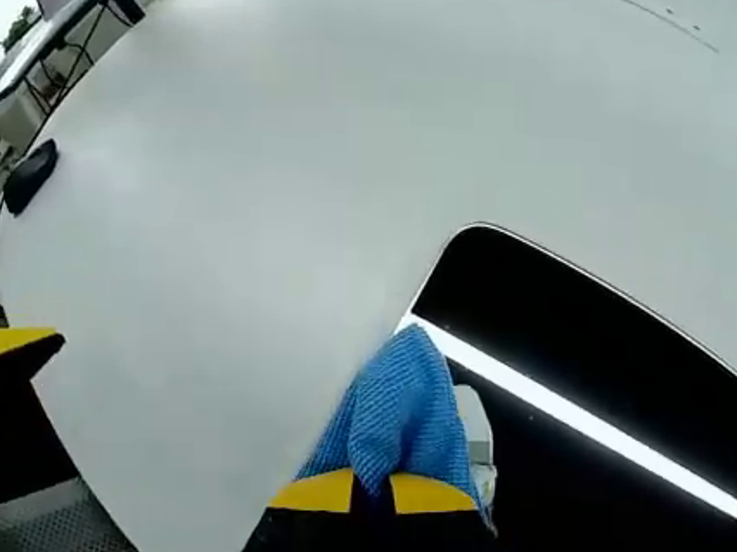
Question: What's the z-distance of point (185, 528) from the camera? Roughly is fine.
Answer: 5 inches

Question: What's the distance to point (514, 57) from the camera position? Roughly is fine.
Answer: 8 inches

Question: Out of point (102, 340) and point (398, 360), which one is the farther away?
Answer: Point (102, 340)

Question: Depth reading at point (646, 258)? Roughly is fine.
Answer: 6 inches

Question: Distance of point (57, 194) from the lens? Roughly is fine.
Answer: 10 inches

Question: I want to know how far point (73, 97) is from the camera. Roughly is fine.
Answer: 15 inches

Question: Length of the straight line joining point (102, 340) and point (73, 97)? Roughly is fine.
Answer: 20 inches

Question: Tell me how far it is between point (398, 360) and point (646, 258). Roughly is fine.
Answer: 5 inches

